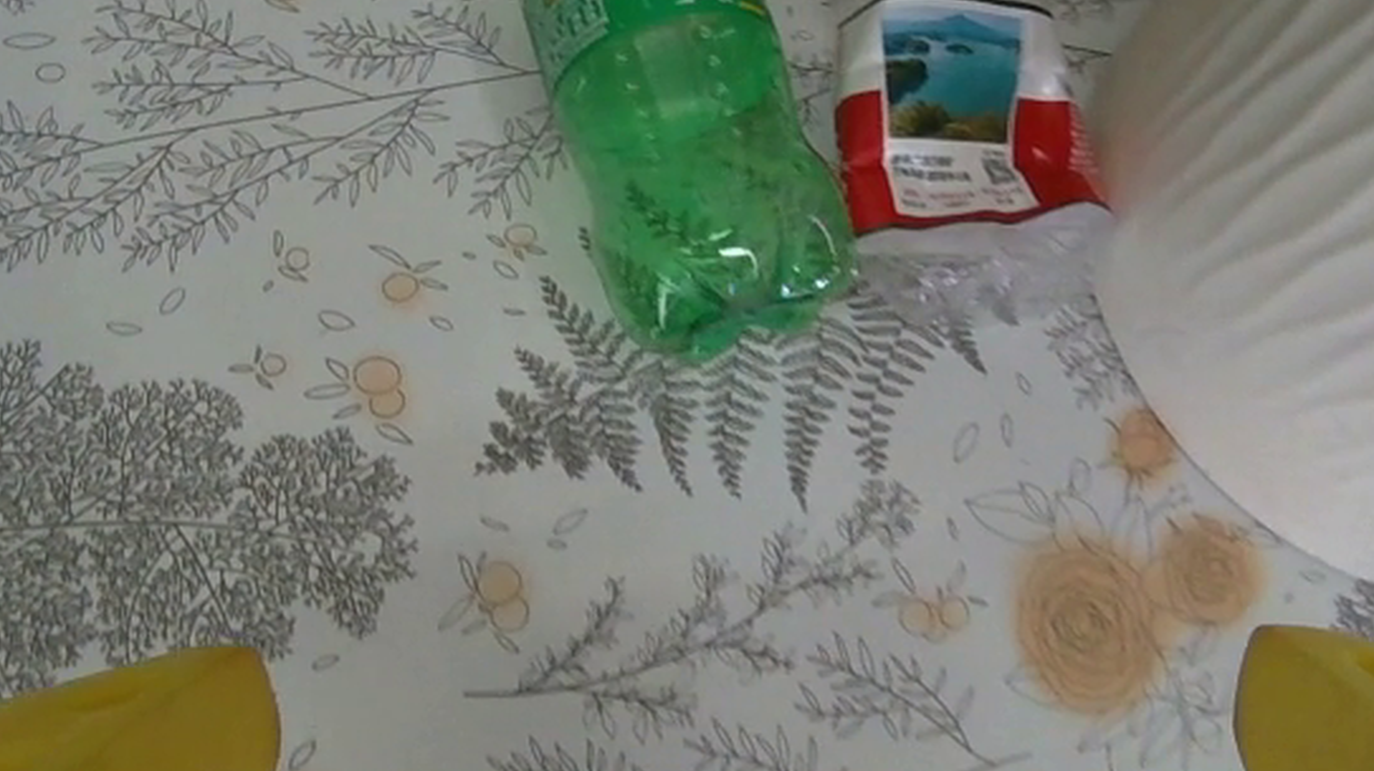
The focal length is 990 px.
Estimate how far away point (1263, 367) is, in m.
0.240
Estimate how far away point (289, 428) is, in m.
0.236
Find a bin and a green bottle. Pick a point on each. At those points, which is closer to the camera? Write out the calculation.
Bin: pixel (1355, 223), depth ≈ 20.2 cm
Green bottle: pixel (671, 122), depth ≈ 22.4 cm
Compare the depths: 20.2 < 22.4
Answer: bin
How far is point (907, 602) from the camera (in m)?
0.253
